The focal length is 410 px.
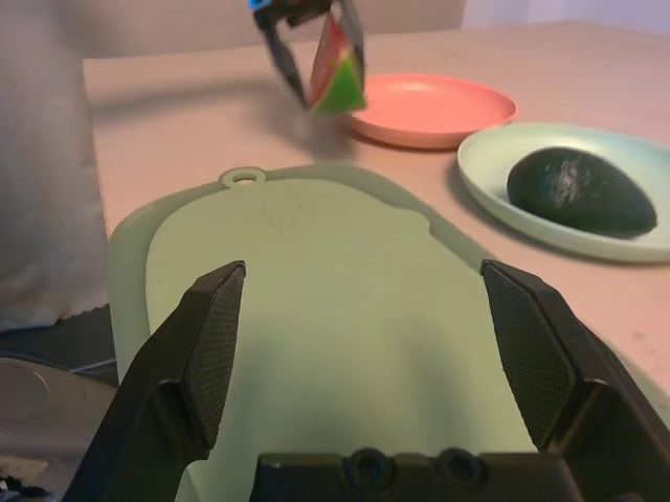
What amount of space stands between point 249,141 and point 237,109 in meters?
0.095

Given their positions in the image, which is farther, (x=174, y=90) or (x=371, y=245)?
(x=174, y=90)

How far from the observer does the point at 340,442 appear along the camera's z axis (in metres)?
0.161

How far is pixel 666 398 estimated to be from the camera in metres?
0.177

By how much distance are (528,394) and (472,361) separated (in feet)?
0.322

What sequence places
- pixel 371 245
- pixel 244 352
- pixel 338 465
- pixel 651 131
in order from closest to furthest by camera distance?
pixel 338 465
pixel 244 352
pixel 371 245
pixel 651 131

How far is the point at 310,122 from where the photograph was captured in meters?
0.433

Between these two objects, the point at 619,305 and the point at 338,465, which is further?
the point at 619,305

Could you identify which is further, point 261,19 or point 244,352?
point 261,19

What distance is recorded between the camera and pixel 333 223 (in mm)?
279

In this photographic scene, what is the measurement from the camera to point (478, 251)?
0.255m

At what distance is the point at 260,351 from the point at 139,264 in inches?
4.07

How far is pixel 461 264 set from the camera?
247mm

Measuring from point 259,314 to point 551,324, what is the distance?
0.151 meters

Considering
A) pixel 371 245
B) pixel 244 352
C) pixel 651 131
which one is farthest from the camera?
pixel 651 131

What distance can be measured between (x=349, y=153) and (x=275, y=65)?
0.096 metres

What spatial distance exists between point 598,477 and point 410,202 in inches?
9.27

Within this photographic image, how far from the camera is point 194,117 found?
441 mm

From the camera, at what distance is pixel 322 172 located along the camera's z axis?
334 millimetres

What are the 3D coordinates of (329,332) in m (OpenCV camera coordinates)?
(0.000, 0.041, 0.205)

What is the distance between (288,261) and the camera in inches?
9.70

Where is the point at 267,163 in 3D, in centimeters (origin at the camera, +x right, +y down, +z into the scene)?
(-5.3, -7.5, 35.5)

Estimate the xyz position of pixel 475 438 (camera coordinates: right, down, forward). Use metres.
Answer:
(0.058, 0.075, 0.162)
